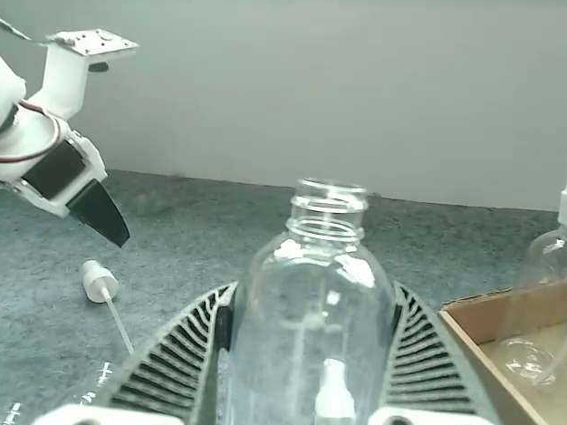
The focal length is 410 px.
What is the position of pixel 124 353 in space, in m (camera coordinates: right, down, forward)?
(-0.107, 0.095, 0.277)

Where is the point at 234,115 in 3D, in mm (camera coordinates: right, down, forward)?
(-57, -112, 473)

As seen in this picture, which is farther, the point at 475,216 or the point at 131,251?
the point at 475,216

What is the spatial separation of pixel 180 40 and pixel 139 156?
0.161m

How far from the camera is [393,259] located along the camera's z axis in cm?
36.6

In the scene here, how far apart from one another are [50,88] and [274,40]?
0.797 ft

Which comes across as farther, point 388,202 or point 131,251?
point 388,202

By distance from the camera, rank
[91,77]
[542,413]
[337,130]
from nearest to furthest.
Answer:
[542,413] → [337,130] → [91,77]

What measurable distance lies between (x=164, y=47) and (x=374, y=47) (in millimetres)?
228

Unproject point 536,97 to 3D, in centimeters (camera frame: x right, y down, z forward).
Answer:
(24.1, -10.9, 38.6)

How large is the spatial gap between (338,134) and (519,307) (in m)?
0.254

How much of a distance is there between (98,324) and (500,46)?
16.32 inches

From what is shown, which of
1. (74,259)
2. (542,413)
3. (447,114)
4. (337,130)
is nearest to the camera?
(542,413)

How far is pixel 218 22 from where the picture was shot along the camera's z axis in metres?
0.428

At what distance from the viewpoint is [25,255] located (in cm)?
37.8

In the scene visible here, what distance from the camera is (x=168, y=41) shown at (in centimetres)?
45.1

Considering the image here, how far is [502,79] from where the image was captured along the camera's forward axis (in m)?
0.386

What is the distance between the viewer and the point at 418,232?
406 mm

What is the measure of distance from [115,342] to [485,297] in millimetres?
251

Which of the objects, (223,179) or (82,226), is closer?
(82,226)

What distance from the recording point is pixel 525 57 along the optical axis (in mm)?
373

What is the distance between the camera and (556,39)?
14.14 inches

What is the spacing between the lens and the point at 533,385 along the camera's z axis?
24.9 centimetres
